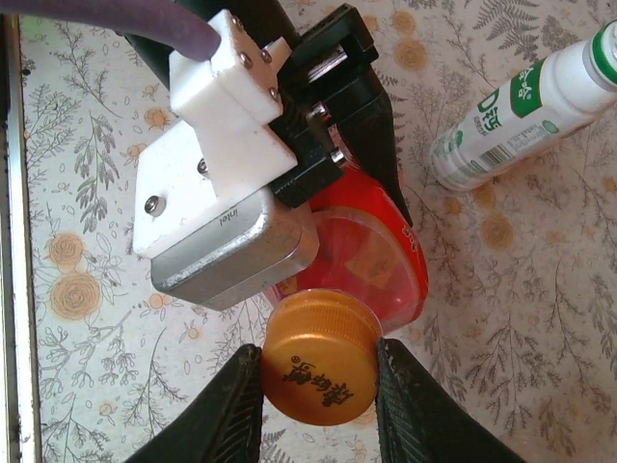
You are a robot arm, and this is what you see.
Does the white bottle @ (564, 92) fail to be farther from the camera than the orange cap @ (320, 370)? Answer: No
If a depth image from this camera shows near things brighter, would the white bottle @ (564, 92) appear darker than the orange cap @ (320, 370)? Answer: Yes
If a person described the orange cap @ (320, 370) as being to the left of the white bottle @ (564, 92) here, did they make an error? Answer: No
In a mirrored copy of this image, which would be further left, the white bottle @ (564, 92) or the orange cap @ (320, 370)? Answer: The white bottle
